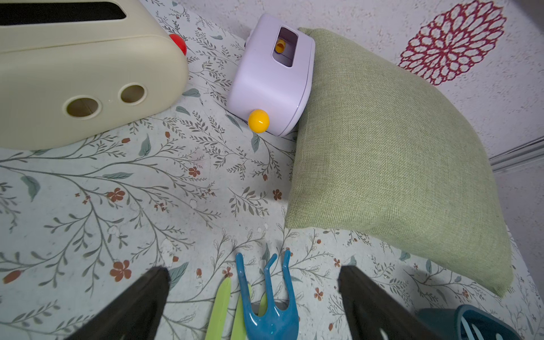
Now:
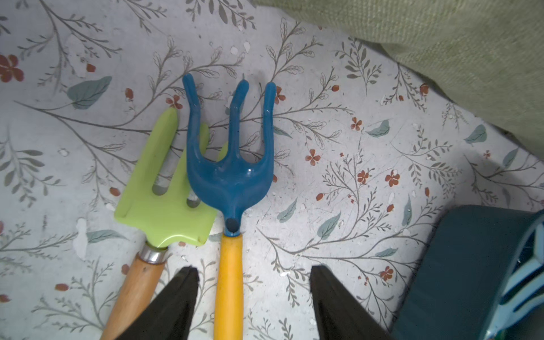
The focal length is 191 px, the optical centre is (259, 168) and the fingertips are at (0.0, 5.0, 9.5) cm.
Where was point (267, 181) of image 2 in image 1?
[296, 323]
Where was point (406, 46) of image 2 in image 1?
[349, 219]
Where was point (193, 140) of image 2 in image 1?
[246, 301]
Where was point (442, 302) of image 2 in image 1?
out of view
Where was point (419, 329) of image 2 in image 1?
out of view
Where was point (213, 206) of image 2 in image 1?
out of view
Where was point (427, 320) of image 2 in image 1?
out of view
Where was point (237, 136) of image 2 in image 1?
[270, 290]
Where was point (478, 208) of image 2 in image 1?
[429, 312]
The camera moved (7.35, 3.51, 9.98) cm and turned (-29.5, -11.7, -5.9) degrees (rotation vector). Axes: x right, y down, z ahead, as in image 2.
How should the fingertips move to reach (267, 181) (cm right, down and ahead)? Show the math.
Same point in image 1: (296, 323)
Lens distortion: small
With the camera's turn undone = (296, 323) rotated by (29.5, 11.7, 5.9) degrees = (317, 208)
Shift in x = 317 - 267 = 50 px
Pixels from centre = 317 - 259 = 58 px
Depth = (focal length * move right - pixels from centre * move ahead) / shift = (191 * 7.35 - 58 * 9.98) / 50 = (1403.85 - 578.84) / 50 = 825.01 / 50 = 16.5 cm
Right of the camera ~ 0.8 cm
Down from the camera ~ 1.0 cm
From the fingertips = (right, down, depth) - fingertips = (0.8, 1.0, 16.5) - (0.0, 5.0, 9.5) = (0.8, -4.0, 7.0) cm
Between the fingers? no
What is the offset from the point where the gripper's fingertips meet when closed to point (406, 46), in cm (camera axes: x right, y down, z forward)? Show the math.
Same point in image 1: (349, 219)
Lens distortion: small, but non-square pixels can throw off triangulation
Depth by eye ~ 11.5 cm
Right of the camera ~ 9.0 cm
Down from the camera ~ -6.9 cm
From the fingertips = (right, down, depth) - fingertips = (9.0, -6.9, 11.5) - (0.0, 5.0, 9.5) = (9.0, -11.9, 2.0) cm
Between the fingers? no
